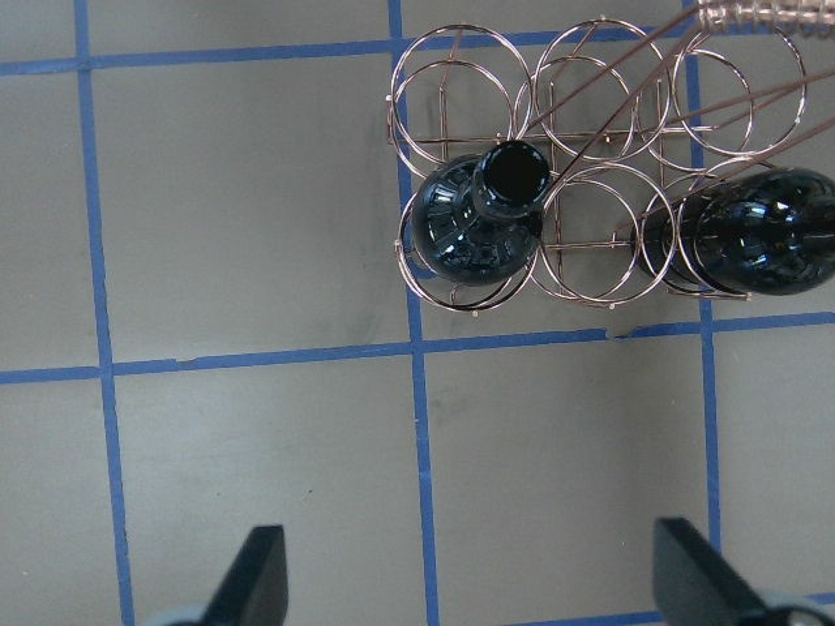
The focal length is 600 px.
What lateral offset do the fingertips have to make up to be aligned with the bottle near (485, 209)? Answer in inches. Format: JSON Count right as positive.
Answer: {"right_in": 0.5}
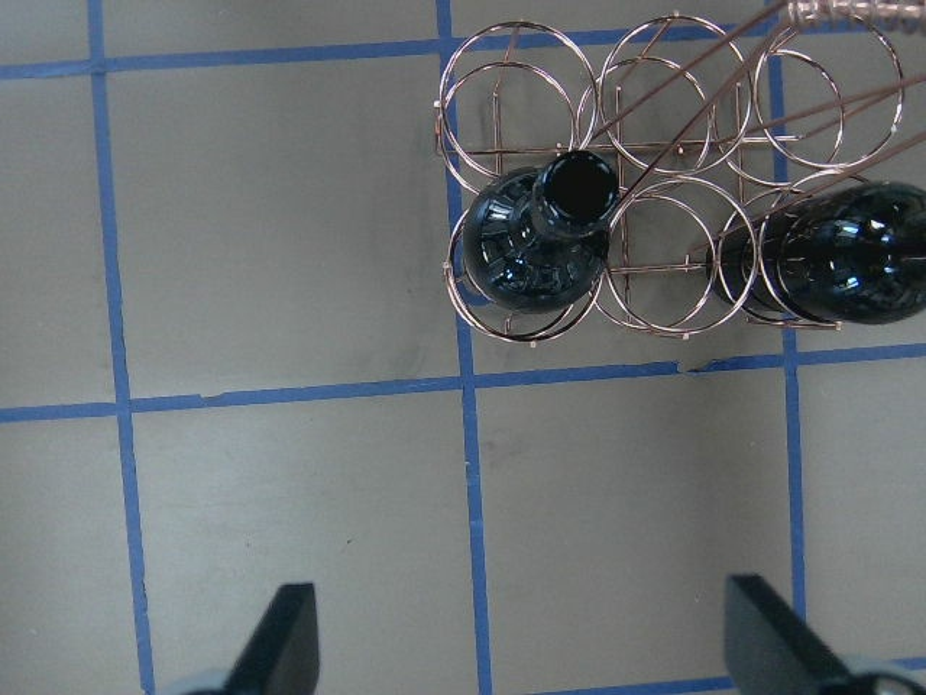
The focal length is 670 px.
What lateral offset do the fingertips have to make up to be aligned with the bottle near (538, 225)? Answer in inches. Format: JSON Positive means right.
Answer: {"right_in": 0.6}
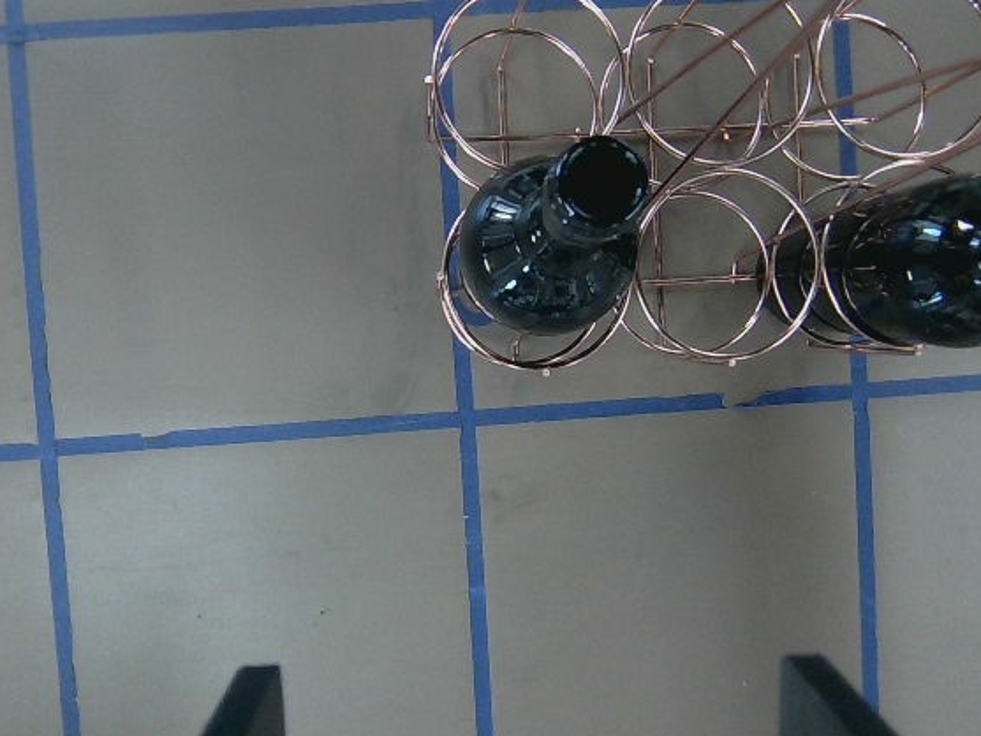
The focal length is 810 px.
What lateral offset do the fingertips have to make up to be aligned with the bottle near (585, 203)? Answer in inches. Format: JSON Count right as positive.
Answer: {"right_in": 0.8}
